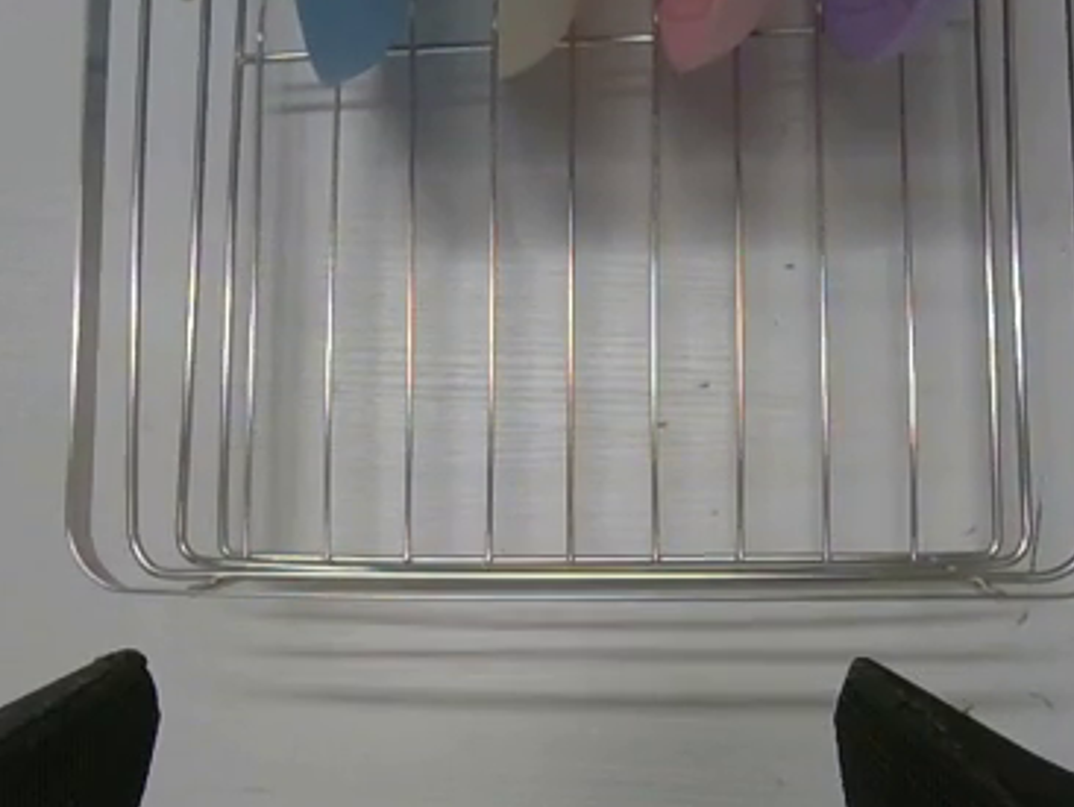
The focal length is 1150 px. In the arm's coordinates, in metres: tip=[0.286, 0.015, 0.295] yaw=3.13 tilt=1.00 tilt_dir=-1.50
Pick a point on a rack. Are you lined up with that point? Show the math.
Rack: at (600, 538)
Spot straight below the gripper: (616, 679)
Gap right in the image ≈ -0.007 m
Gap up in the image ≈ 0.053 m
Image right, in the arm's axes = (cos(yaw), sin(yaw)) = (cos(3.13), sin(3.13)) = (-1.000, 0.012)
Image up, in the arm's axes = (-sin(yaw), cos(yaw)) = (-0.012, -1.000)
Move = gap right × image right + gap up × image up = -0.007 × (-1.000, 0.012) + 0.053 × (-0.012, -1.000) = (0.006, -0.053) m
New position = tip + move = (0.286, 0.015) + (0.006, -0.053) = (0.292, -0.038) m
Distance to move = √(0.006² + (-0.053)²) = 0.053 m
Lined up (within 0.02 m)? 0.053 ≥ 0.02, so no
